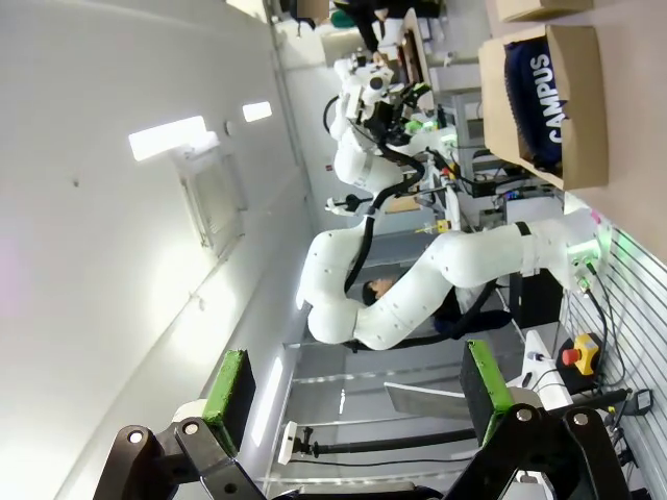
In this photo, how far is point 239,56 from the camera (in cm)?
385.9

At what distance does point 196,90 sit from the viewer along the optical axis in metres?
2.832

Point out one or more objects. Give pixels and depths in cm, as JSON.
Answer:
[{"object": "box", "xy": [547, 99], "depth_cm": 51.5}]

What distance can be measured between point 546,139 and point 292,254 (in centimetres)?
452.9

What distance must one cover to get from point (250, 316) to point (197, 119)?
5.906ft

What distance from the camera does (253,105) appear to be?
165.02 inches

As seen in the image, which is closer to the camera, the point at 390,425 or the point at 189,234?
the point at 189,234

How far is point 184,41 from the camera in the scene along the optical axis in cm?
264.3

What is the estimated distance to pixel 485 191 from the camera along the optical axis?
2.154m

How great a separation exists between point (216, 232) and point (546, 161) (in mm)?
2751

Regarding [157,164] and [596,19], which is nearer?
[596,19]

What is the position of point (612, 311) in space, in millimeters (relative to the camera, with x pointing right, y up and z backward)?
(626, -122, -687)

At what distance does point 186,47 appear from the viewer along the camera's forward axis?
8.748ft

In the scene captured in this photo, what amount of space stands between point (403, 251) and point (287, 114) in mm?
2748

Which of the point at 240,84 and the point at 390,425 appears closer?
the point at 390,425

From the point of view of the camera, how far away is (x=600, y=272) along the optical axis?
2.357 feet

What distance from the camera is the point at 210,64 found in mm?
3099

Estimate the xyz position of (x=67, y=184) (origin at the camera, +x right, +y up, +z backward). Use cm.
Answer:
(-126.5, 34.6, -147.3)
